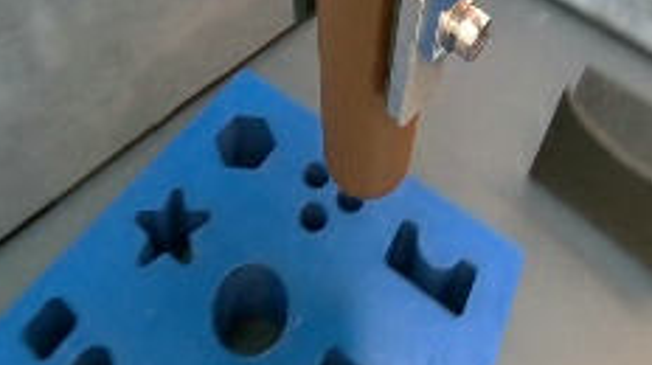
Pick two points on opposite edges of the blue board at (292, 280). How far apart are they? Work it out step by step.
Actual size: about 27.7 cm
Edges: (37, 280), (515, 280)
Size in the image = 515 - 37 = 478 px
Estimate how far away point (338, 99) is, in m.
0.161
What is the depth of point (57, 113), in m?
0.336
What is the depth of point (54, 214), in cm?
33.0
